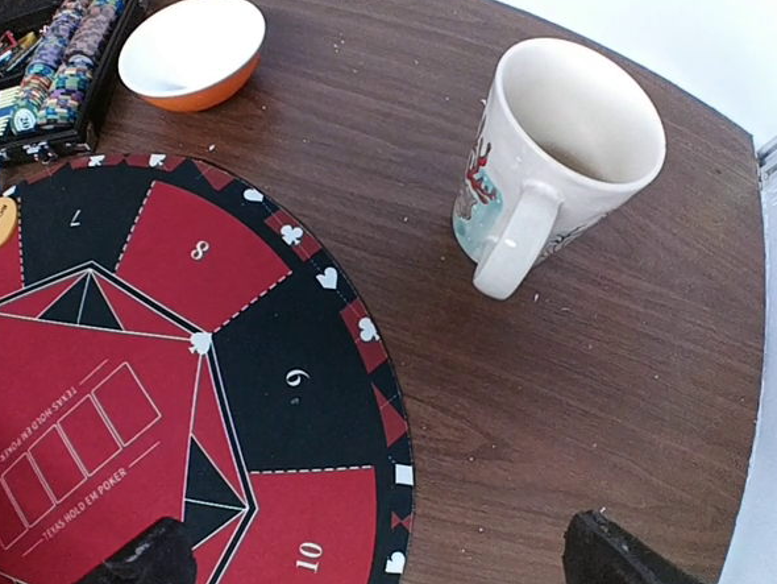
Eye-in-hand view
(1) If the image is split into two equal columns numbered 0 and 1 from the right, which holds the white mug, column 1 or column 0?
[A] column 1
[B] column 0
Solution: B
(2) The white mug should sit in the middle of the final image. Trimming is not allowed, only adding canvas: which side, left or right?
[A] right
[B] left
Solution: A
